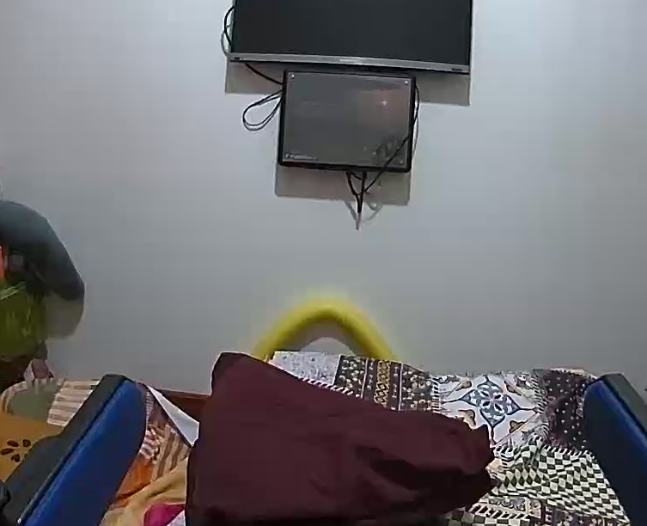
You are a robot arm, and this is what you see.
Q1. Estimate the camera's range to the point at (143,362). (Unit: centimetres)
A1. 180.6 cm.

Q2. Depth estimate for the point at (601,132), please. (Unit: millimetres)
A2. 1573 mm.

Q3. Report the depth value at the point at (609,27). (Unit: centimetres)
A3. 149.9 cm.

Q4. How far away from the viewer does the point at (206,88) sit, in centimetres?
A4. 161.5 cm.

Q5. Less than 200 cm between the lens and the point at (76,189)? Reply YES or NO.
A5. YES.

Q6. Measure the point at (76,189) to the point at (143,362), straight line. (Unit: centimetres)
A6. 65.6 cm.

